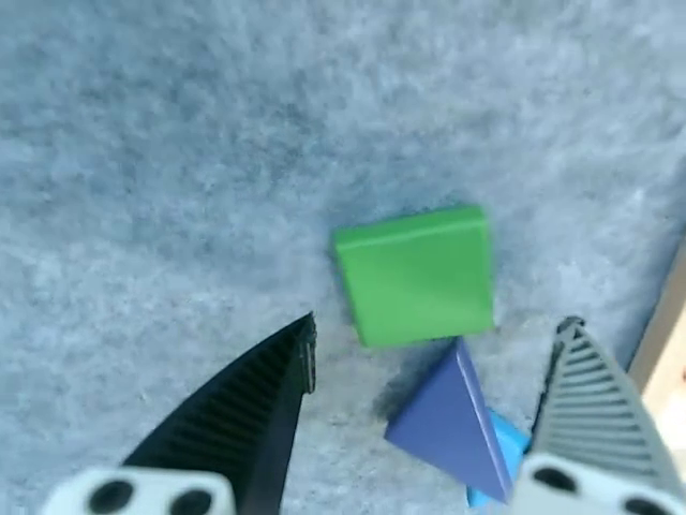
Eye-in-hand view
Can you tell how far the green square near [417, 273] is from the camera, in cm?

11.4 cm

What's the z-distance of point [203, 373] from the camera, in cm?

14.8 cm

What's the depth to point [299, 187], in cm?

11.2 cm

please estimate depth for point [293, 284]
Answer in cm.

12.8 cm

Which has the larger distance to the camera, point [63, 342] or point [103, 182]?

point [63, 342]

Compare point [428, 409] with point [532, 479]: which one is closer to the camera?

point [532, 479]

